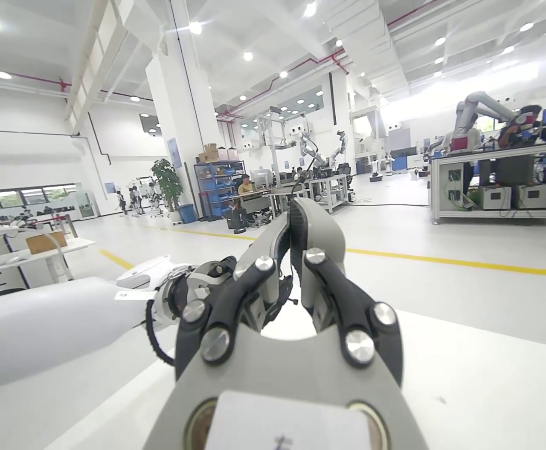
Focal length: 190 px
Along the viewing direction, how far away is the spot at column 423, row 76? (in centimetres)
595.2
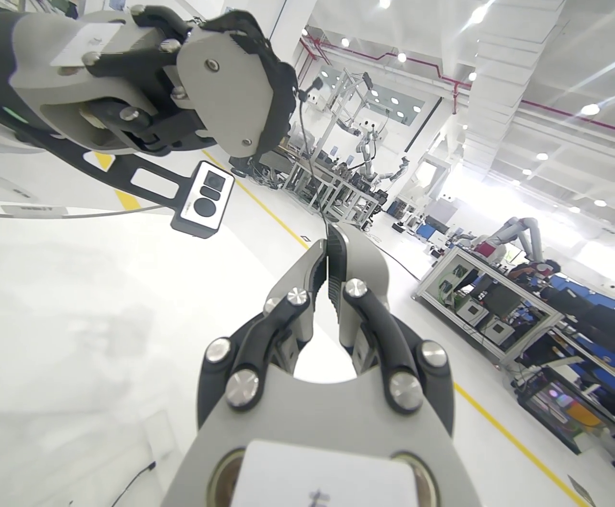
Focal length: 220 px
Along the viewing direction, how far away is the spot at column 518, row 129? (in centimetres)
502.8
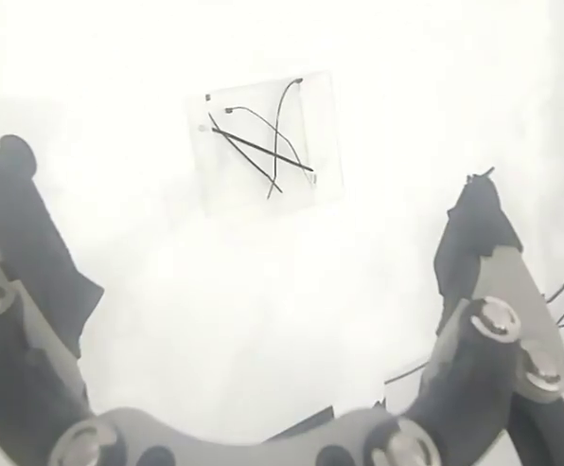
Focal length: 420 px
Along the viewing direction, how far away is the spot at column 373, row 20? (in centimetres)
32.1
